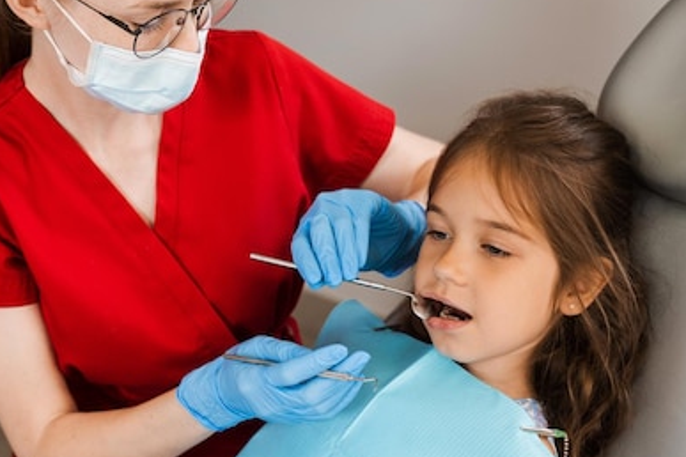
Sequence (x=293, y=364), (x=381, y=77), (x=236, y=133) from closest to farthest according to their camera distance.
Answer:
(x=293, y=364) < (x=236, y=133) < (x=381, y=77)

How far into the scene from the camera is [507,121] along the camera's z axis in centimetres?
136

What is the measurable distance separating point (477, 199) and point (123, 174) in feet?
1.44

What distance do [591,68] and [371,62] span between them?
0.60 meters

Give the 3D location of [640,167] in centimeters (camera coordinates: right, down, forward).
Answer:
(33, -7, 133)

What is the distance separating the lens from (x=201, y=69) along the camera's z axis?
152 centimetres

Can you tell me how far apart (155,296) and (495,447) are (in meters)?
0.46

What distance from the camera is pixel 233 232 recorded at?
1.50 meters

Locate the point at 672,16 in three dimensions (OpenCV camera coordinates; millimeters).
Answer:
(373, -240, 1350)

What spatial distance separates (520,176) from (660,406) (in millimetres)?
289

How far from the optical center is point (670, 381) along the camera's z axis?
1.22 meters

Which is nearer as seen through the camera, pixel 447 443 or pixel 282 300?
pixel 447 443

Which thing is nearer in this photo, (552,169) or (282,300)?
(552,169)

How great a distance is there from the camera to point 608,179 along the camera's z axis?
1.33m

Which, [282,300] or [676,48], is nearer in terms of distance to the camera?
[676,48]

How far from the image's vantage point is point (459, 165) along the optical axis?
1.36 m

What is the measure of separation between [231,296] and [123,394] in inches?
7.4

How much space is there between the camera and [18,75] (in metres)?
1.43

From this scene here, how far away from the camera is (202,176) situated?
1482 millimetres

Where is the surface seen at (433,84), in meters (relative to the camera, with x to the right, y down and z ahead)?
(0.18, -0.29, 2.41)

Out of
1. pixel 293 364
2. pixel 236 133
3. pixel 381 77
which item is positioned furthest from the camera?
pixel 381 77

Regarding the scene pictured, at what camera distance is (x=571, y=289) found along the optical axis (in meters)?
1.34

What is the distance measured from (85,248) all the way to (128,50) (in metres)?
0.26
